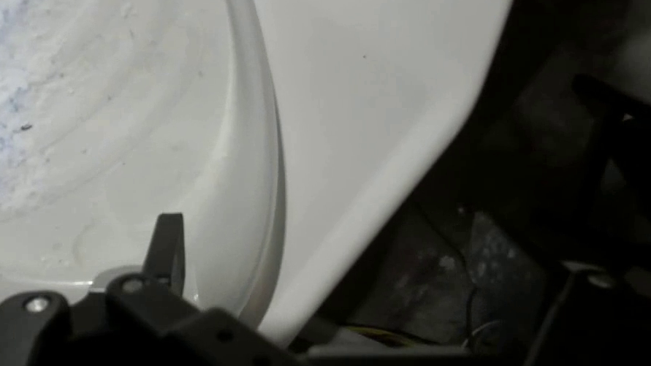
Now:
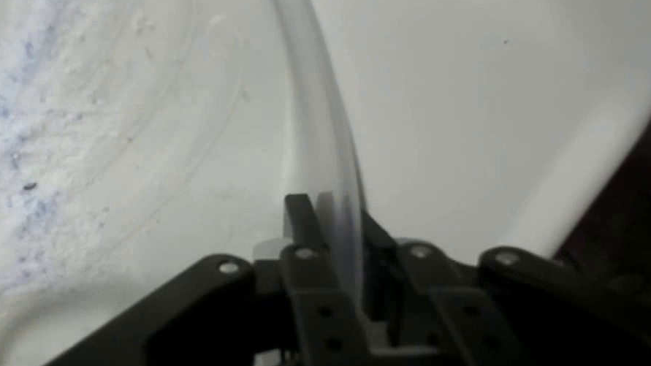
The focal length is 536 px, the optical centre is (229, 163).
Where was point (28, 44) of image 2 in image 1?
[5, 11]
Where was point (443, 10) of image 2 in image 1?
[326, 27]
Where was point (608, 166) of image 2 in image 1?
[436, 157]
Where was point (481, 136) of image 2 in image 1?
[346, 124]
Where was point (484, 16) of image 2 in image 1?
[356, 35]
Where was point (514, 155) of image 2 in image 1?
[370, 141]
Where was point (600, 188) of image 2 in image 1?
[429, 173]
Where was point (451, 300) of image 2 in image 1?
on the gripper
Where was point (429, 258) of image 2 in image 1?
on the gripper
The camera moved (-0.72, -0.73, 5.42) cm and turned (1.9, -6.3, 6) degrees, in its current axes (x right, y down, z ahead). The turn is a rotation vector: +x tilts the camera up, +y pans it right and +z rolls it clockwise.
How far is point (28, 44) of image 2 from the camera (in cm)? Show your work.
Match in image 1: (5, 11)
Lens distortion: small
Corrected for the turn = (5, 11) rotated by (-1.9, 6.3, -6) degrees = (60, 56)
Shift in x = 60 − 28 = 32 px
Pixels from centre = 60 − 229 = -169 px
Depth = (focal length × move right − pixels from centre × move ahead) ÷ shift = (536 × (-0.72) − (-169) × 5.42) ÷ 32 = (-385.92 − (-915.98)) ÷ 32 = 530.06 ÷ 32 = 16.6 cm
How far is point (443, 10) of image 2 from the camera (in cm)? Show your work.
Match in image 1: (326, 27)
Lens distortion: small
Corrected for the turn = (326, 27) rotated by (-1.9, 6.3, -6) degrees = (373, 30)
Shift in x = 373 − 443 = -70 px
Pixels from centre = 373 − 229 = 144 px
Depth = (focal length × move right − pixels from centre × move ahead) ÷ shift = (536 × (-0.72) − 144 × 5.42) ÷ (-70) = (-385.92 − 780.48) ÷ (-70) = -1166.4 ÷ (-70) = 16.7 cm
